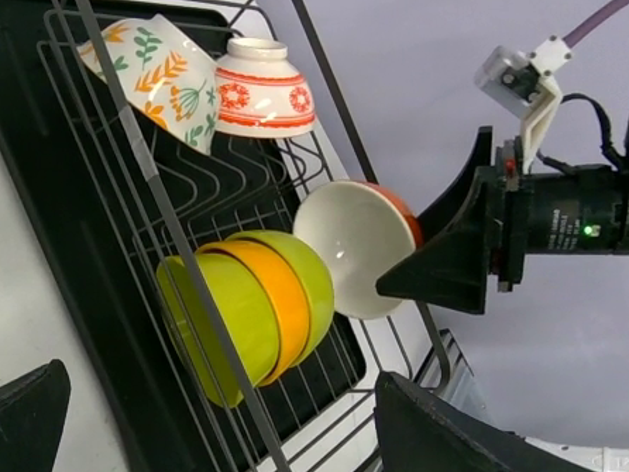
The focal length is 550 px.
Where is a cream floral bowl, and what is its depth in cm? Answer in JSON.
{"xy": [167, 75], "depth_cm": 35.6}
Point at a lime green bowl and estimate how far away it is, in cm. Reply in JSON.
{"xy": [302, 258], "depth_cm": 39.5}
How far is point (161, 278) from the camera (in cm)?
38.7
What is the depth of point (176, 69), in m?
0.359
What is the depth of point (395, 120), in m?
0.734
